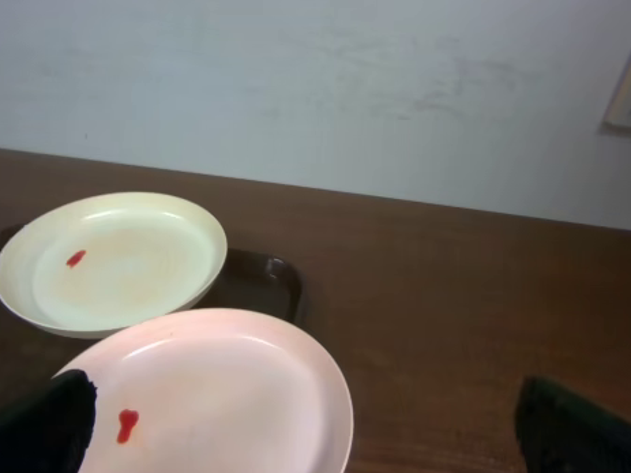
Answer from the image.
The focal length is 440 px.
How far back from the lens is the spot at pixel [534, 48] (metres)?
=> around 0.529 metres
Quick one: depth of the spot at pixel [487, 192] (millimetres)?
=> around 625 millimetres
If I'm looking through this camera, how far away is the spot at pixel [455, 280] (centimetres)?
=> around 46.5 centimetres
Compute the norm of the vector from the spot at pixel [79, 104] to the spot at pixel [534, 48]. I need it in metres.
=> around 0.591 metres
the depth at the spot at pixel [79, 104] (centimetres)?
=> around 59.5 centimetres
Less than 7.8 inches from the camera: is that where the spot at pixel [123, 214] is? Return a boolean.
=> false
